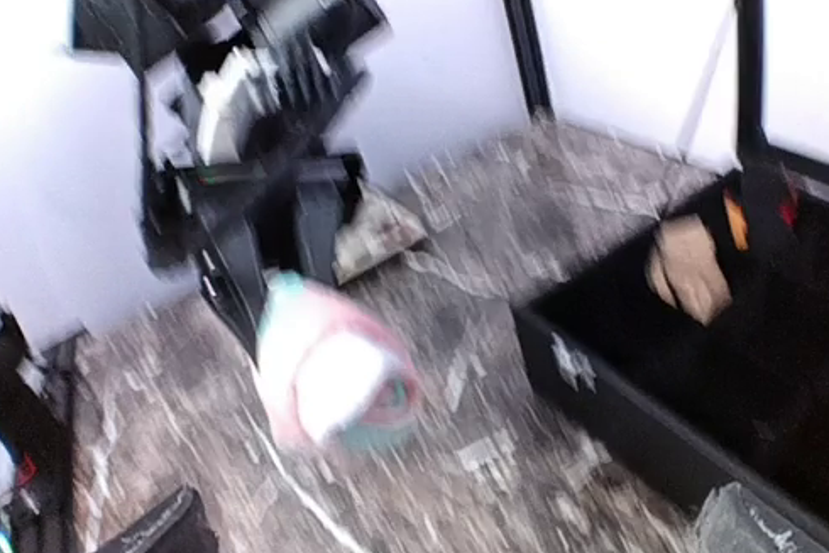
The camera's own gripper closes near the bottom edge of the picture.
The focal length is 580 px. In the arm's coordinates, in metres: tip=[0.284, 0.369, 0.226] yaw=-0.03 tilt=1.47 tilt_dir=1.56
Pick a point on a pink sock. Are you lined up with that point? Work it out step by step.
Pink sock: at (334, 369)
Going straight down, the gripper lands: below the picture
Offset right in the picture: about -0.040 m
Offset up in the picture: about 0.066 m
Picture right, in the arm's axes = (cos(yaw), sin(yaw)) = (cos(-0.03), sin(-0.03)) = (1.000, -0.030)
Picture up, in the arm's axes = (-sin(yaw), cos(yaw)) = (0.030, 1.000)
Move = offset right * picture right + offset up * picture up = -0.040 * (1.000, -0.030) + 0.066 * (0.030, 1.000) = (-0.038, 0.067) m
New position = tip + move = (0.284, 0.369) + (-0.038, 0.067) = (0.246, 0.436) m
Length of the move = sqrt((-0.038)^2 + 0.067^2) = 0.077 m
Lined up (within 0.02 m)? 0.077 >= 0.02, so no
